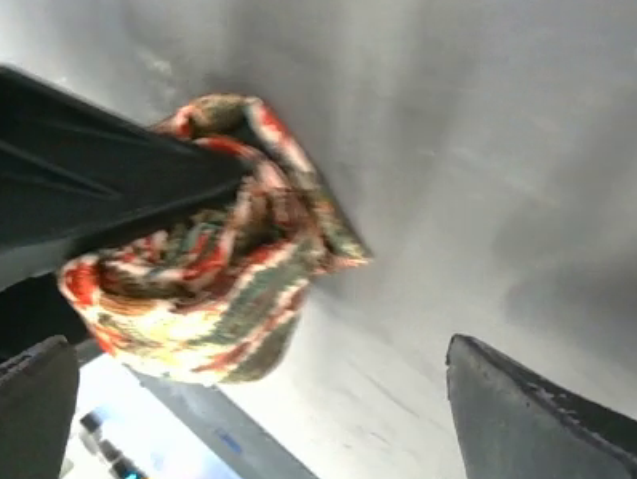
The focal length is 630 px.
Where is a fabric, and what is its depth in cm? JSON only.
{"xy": [194, 303], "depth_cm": 16.0}
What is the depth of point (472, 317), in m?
0.16
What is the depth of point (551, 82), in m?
0.11
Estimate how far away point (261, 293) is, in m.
0.17
